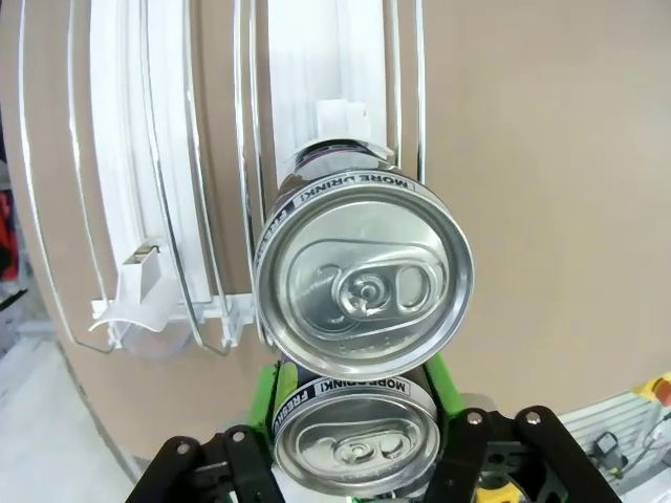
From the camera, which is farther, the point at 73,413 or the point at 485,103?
the point at 73,413

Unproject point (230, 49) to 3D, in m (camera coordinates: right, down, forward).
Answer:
(-0.062, -0.122, 0.194)

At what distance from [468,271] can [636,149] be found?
263 mm

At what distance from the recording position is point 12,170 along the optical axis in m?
0.205

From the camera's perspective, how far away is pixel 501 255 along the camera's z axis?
0.831 feet

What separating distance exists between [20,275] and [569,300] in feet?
4.871

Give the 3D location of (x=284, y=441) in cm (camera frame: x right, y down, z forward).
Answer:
(-1.6, 5.6, 10.6)

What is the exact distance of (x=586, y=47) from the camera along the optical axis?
0.651 feet

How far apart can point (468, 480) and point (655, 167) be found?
0.313m

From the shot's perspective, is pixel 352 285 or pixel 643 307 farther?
pixel 643 307

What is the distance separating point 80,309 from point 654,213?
486 mm

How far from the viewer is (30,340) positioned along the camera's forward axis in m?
1.227

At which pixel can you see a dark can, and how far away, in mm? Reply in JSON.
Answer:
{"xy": [355, 446], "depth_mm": 106}

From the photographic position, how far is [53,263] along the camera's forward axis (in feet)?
0.771

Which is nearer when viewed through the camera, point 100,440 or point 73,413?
point 73,413

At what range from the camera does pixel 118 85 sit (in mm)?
191

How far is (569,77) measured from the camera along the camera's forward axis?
0.207 metres

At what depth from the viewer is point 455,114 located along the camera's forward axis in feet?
0.711

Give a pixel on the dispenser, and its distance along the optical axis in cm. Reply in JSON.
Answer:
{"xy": [157, 157], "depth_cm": 21.0}
